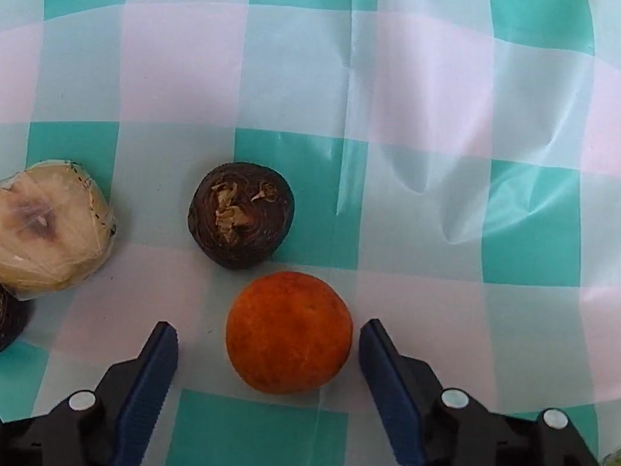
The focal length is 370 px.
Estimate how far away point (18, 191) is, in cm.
12.8
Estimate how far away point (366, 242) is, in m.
0.149
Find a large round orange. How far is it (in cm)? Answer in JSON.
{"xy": [289, 325], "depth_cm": 9.8}
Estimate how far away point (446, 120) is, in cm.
13.7
